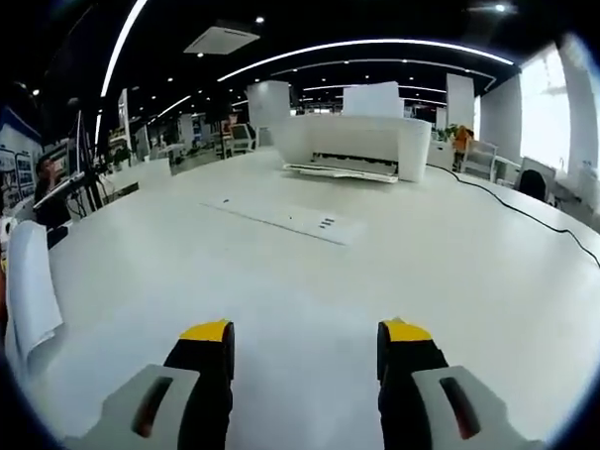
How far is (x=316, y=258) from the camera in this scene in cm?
20.6

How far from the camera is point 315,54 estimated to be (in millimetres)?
3783

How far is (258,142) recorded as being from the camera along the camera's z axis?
2580 millimetres

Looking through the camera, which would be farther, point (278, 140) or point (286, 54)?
point (286, 54)

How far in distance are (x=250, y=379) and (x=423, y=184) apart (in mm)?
502

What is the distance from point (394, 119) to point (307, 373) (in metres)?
0.438

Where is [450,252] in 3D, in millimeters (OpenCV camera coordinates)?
(174, 31, 193)

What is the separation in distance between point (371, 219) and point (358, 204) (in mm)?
55

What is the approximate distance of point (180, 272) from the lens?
0.191m

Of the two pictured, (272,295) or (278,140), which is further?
(278,140)

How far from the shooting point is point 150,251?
22.8cm

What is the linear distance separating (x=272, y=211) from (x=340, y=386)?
0.257 meters

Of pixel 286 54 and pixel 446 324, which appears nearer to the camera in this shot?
pixel 446 324

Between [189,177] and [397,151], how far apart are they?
62.9 centimetres

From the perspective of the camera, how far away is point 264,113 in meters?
5.446

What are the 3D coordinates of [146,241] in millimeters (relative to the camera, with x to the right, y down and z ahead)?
(-234, 23, 253)

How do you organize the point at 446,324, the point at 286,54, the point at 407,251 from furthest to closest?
the point at 286,54 > the point at 407,251 > the point at 446,324

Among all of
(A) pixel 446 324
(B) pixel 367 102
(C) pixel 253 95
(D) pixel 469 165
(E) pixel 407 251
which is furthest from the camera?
(C) pixel 253 95

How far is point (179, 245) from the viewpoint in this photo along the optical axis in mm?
239

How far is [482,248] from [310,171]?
1.303 feet

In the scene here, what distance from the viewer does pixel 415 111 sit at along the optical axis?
4596 millimetres

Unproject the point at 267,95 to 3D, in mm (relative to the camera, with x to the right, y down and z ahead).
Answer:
(-960, -3792, 5220)

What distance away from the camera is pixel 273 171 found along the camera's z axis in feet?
1.853
